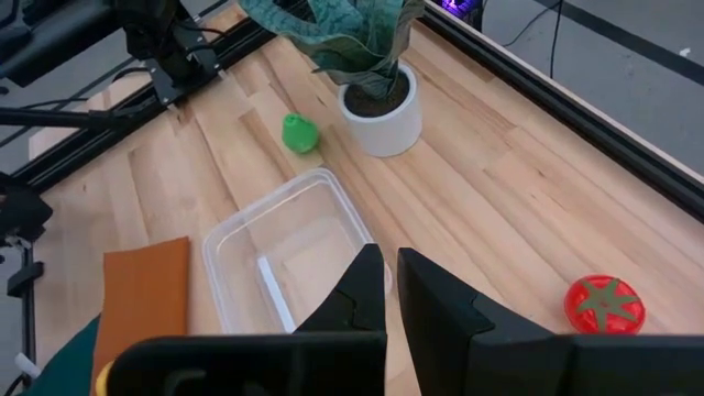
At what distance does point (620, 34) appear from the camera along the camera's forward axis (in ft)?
4.50

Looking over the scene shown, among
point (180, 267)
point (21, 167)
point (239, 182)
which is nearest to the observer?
point (180, 267)

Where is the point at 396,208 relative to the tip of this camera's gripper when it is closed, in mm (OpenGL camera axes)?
(45, 11, -318)

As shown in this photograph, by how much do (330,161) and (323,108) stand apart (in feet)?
0.33

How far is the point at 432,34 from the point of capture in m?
0.55

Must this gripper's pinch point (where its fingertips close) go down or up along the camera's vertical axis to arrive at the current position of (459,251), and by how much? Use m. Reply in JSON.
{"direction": "down", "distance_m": 0.034}

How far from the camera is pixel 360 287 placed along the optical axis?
0.250ft

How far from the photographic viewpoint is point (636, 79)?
1.27 m

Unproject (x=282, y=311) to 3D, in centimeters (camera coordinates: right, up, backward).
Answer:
(-7.7, -12.4, -40.4)

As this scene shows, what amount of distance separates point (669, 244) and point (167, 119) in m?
0.72

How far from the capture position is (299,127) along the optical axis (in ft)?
1.52

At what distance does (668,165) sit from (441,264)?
9.42 inches

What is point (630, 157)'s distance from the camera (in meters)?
0.36

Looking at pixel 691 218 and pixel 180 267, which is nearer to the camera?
pixel 691 218

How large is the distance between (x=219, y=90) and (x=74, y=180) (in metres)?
0.30

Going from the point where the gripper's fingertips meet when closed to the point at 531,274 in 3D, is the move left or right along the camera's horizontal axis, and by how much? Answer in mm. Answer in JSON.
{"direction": "right", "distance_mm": 169}

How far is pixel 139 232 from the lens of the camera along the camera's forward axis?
1.720 feet

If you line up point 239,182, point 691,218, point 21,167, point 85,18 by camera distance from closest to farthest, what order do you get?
point 691,218 < point 239,182 < point 21,167 < point 85,18

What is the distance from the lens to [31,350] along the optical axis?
18.70 inches

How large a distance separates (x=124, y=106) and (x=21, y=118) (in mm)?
149

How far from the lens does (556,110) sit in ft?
1.37

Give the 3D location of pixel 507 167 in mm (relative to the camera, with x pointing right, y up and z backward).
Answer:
(182, 40, -411)

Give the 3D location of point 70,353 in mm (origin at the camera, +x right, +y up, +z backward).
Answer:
(-346, -188, -439)

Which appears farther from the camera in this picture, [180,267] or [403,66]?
[180,267]

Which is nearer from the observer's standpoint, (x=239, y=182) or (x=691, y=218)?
(x=691, y=218)

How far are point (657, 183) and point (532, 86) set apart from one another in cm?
16.9

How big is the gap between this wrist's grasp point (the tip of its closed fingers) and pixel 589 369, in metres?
0.07
